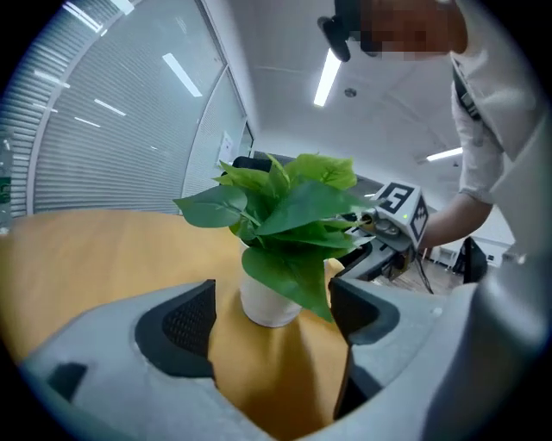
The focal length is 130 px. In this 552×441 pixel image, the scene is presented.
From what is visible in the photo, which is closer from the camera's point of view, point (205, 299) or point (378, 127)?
point (205, 299)

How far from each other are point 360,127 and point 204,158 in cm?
370.2

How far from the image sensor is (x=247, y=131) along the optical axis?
8.200 ft

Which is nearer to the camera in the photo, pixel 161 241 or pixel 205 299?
pixel 205 299

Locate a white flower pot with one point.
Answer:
(269,298)

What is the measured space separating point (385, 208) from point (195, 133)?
1494 mm

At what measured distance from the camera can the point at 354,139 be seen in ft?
9.41

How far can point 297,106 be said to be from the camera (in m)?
2.57

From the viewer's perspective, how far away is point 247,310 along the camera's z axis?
142 mm

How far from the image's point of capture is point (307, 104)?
2478mm

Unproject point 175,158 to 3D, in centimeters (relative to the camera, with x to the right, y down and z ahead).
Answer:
(-84.0, -50.2, 86.1)

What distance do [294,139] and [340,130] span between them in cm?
125.0

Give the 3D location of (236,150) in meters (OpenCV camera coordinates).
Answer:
(-0.699, -1.190, 2.062)

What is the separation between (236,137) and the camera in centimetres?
191.6

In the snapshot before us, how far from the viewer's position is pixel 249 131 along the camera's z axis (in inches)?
98.93

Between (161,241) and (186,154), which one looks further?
(186,154)

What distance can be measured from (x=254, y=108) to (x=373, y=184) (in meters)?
3.80

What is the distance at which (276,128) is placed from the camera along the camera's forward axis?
3.01 meters
